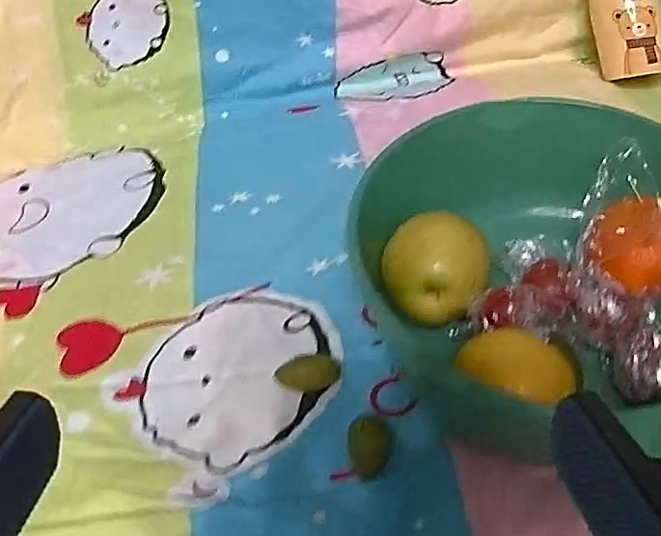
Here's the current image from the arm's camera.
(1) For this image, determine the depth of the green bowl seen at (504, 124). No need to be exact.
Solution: Roughly 13 inches.
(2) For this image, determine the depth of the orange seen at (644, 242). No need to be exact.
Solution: Roughly 11 inches.
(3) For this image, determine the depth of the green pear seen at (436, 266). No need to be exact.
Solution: Roughly 11 inches.
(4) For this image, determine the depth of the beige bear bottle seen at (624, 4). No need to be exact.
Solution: Roughly 17 inches.
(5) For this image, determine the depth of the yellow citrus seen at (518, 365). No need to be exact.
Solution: Roughly 9 inches.
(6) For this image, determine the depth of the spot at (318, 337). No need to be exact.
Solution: Roughly 12 inches.
